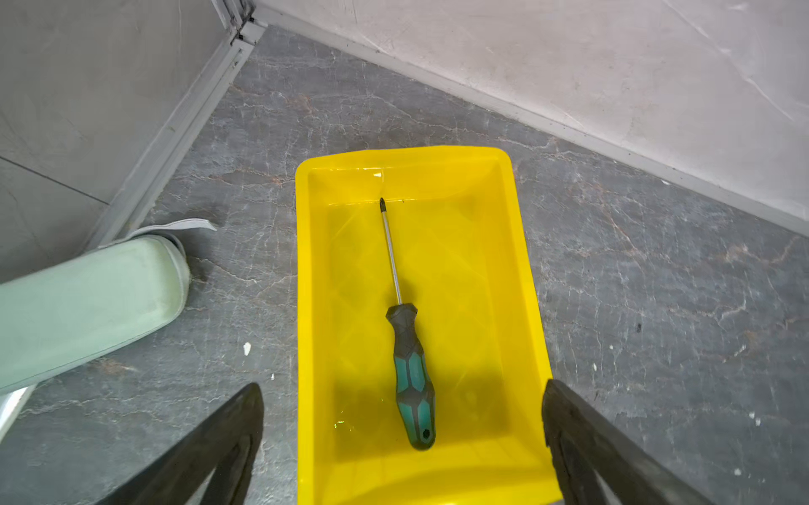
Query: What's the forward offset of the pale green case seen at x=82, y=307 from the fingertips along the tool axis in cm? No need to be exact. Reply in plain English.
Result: 12 centimetres ahead.
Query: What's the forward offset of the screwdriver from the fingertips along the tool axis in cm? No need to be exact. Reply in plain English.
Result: 9 centimetres ahead.
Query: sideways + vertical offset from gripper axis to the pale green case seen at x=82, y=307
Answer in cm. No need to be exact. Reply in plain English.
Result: Move 25 centimetres to the left and 5 centimetres down.
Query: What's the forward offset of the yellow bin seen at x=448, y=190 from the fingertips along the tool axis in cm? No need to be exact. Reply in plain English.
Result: 22 centimetres ahead.
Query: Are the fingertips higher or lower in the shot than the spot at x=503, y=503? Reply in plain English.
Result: In the shot, the fingertips appear higher than the spot at x=503, y=503.
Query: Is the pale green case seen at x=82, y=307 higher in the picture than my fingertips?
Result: Yes.
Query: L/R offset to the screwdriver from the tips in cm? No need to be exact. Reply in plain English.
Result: Looks like 1 centimetre right.
